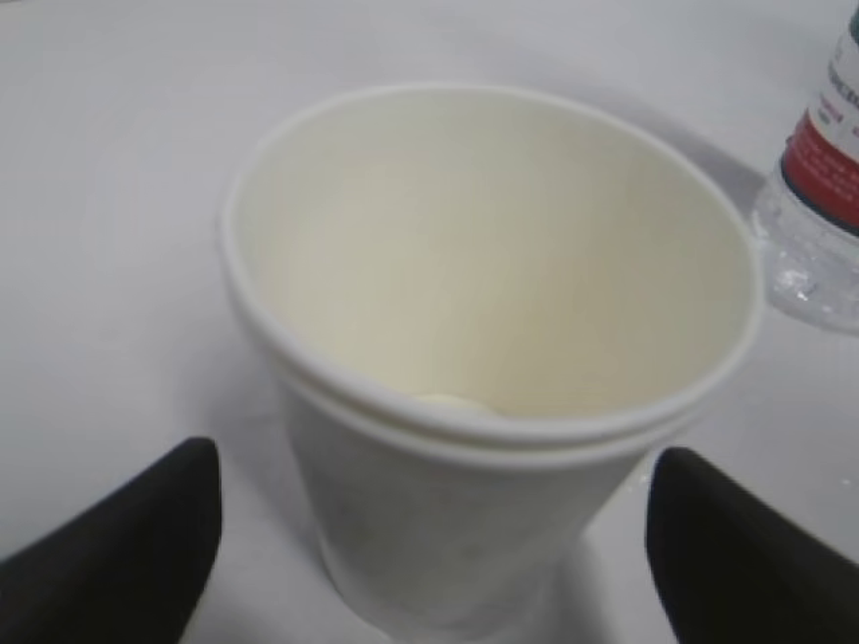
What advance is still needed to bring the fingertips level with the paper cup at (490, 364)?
30 millimeters
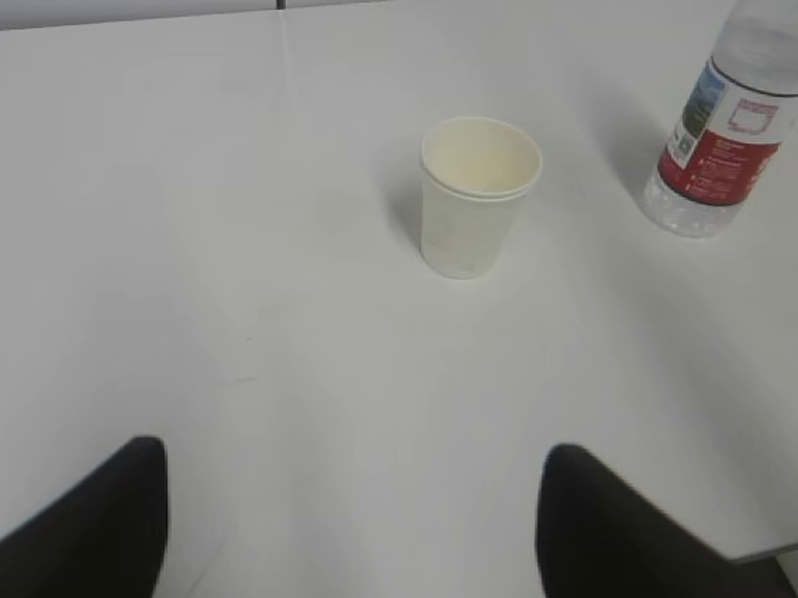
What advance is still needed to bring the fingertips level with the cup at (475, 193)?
277 millimeters
